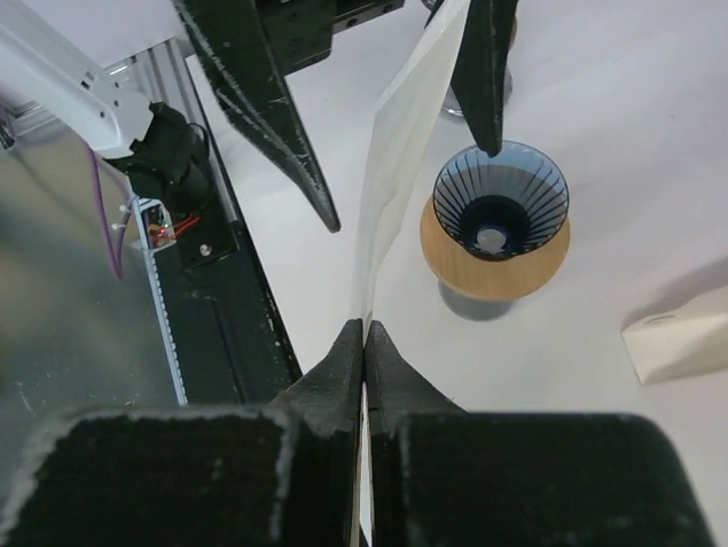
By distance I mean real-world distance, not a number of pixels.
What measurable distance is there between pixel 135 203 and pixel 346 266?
1.038 feet

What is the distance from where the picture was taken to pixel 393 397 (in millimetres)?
81

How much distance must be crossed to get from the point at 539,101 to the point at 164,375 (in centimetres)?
56.6

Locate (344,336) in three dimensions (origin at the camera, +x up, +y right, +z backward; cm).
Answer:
(-1.7, -0.5, -12.1)

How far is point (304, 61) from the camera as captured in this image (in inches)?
8.54

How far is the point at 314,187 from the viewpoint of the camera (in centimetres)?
19.1

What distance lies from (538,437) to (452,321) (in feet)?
1.518

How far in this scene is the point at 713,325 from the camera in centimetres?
43.1

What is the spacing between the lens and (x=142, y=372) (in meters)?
0.525

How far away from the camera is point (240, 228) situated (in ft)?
1.883

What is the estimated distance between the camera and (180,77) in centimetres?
68.6

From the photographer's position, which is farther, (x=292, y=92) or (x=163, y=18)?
(x=163, y=18)

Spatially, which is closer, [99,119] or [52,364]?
[99,119]

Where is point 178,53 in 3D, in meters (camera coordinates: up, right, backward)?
(0.347, -0.293, -0.706)

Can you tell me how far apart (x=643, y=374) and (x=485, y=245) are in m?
0.214

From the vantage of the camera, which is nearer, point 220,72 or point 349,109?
point 220,72

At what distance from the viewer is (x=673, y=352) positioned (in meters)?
0.434

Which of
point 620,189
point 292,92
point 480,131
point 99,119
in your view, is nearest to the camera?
point 480,131

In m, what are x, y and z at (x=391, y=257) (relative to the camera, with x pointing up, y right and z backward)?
(0.019, 0.032, -0.524)

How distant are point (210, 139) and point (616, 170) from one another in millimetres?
529

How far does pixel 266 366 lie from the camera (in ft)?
1.646

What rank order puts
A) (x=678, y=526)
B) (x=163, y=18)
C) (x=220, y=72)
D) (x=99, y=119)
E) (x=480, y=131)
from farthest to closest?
1. (x=163, y=18)
2. (x=99, y=119)
3. (x=480, y=131)
4. (x=220, y=72)
5. (x=678, y=526)

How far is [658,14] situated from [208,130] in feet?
2.056
